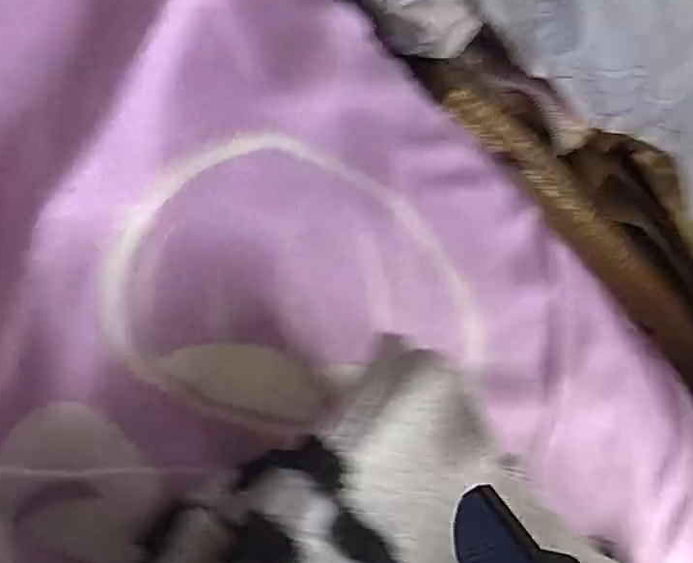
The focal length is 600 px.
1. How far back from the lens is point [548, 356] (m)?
0.285
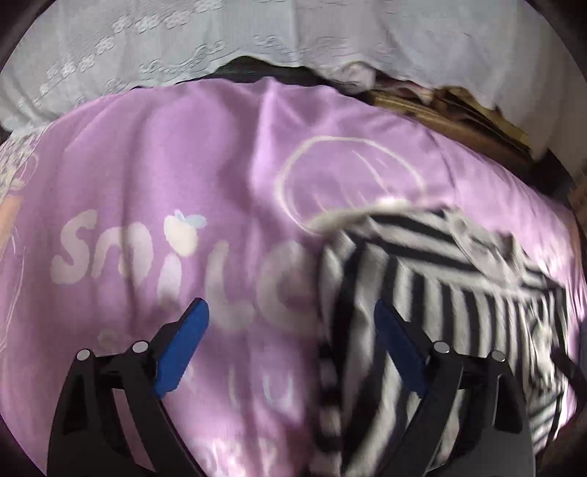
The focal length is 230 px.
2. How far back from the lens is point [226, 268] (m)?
0.145
